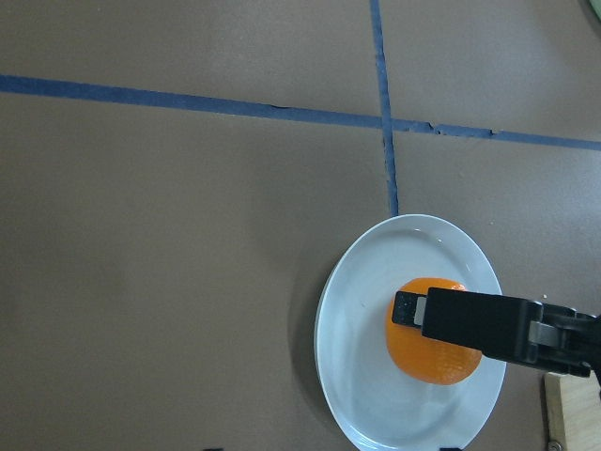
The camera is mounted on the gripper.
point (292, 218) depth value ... 32 cm.
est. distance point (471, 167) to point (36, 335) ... 37 cm.
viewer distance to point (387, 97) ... 37 cm.
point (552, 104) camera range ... 48 cm.
